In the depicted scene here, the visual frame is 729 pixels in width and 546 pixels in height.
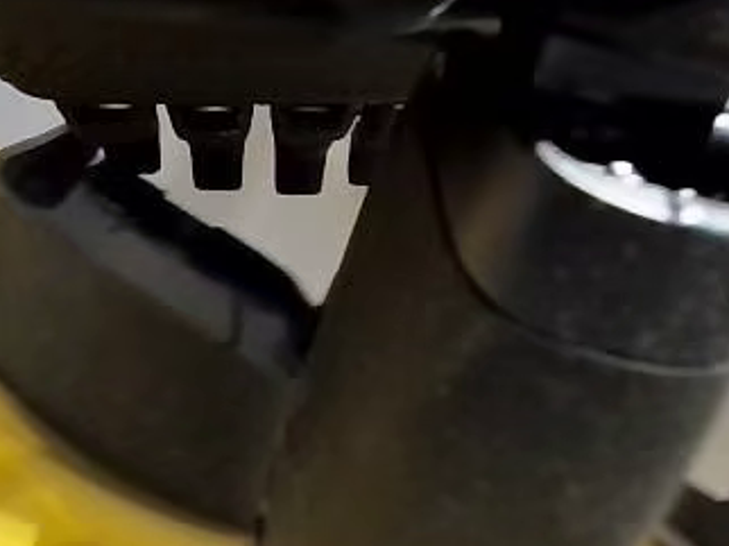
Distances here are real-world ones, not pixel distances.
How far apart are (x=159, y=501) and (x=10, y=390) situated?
0.113 ft

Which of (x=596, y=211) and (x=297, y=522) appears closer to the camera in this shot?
(x=596, y=211)

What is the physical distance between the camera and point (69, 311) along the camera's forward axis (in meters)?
0.115

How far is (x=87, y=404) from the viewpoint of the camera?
0.386 feet

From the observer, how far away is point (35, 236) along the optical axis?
0.115m

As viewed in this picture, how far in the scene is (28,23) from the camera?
0.058 meters

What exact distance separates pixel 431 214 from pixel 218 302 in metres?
0.063

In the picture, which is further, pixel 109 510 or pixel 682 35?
pixel 109 510

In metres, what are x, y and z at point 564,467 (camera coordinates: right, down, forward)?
(0.017, 0.017, 0.065)

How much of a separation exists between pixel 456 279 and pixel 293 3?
2.8cm

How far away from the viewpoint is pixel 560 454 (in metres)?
0.065

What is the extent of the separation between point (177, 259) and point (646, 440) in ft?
0.260

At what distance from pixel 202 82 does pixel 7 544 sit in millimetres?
71

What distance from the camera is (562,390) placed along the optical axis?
6.2 centimetres

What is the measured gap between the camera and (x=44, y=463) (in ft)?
0.370

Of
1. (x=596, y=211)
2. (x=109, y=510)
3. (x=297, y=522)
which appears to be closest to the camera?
(x=596, y=211)

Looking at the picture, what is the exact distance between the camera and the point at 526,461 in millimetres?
65

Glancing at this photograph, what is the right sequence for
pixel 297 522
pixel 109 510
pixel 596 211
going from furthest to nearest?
pixel 109 510 > pixel 297 522 > pixel 596 211

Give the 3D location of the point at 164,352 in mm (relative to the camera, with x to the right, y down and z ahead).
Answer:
(-34, 13, 115)

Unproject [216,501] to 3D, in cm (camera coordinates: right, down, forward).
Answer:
(-2.6, 4.0, 12.0)

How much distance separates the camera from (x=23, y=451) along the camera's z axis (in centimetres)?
11.4

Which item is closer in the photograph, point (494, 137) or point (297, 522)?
point (494, 137)
